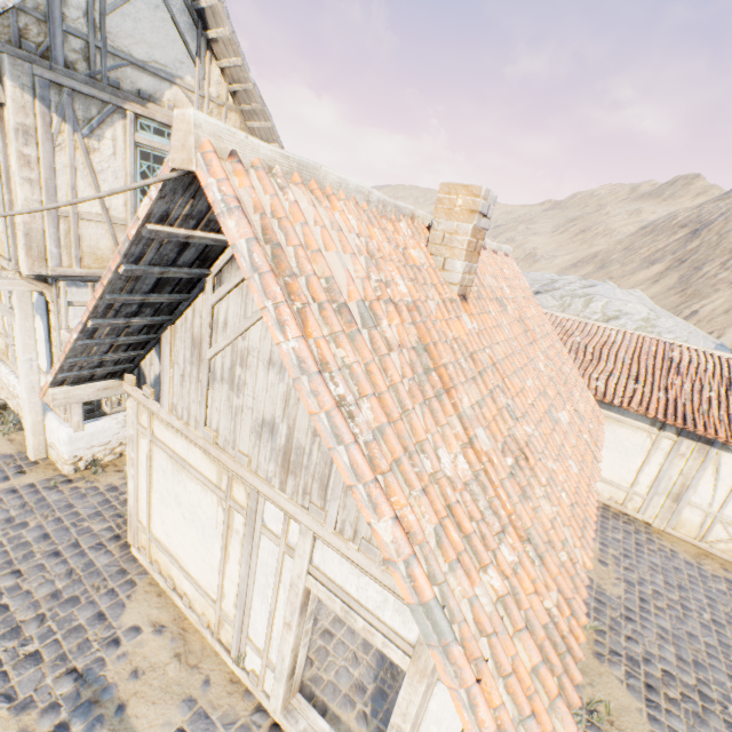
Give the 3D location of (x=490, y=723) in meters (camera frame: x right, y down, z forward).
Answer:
(0.61, 1.75, 1.79)

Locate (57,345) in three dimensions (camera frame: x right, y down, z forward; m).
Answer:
(-5.87, -0.38, 6.96)

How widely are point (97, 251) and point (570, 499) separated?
841 centimetres

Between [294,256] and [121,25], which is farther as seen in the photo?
[121,25]

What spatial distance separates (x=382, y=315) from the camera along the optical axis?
280 cm

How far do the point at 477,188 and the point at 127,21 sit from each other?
666 centimetres

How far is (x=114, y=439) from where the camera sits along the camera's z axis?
7.99m

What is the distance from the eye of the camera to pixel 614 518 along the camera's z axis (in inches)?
383

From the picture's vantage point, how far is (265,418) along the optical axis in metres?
3.54

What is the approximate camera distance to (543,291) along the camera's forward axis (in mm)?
23031

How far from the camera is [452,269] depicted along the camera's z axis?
4.28 meters

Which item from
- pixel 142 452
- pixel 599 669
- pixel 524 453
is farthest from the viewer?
pixel 599 669

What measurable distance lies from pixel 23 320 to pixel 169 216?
248 inches

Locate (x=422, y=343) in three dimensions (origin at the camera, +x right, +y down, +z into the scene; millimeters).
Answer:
(476, -188, 3078)

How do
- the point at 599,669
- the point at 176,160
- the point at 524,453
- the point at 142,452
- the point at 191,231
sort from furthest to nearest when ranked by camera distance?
the point at 599,669 → the point at 142,452 → the point at 524,453 → the point at 191,231 → the point at 176,160

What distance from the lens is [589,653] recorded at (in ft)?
19.7

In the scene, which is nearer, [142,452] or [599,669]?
[142,452]

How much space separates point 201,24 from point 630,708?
13399mm

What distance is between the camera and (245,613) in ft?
14.6

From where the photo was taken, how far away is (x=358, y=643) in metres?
5.44

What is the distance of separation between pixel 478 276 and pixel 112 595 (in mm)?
7176

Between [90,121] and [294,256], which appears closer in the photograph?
[294,256]

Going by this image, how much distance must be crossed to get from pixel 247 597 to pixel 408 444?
345 centimetres
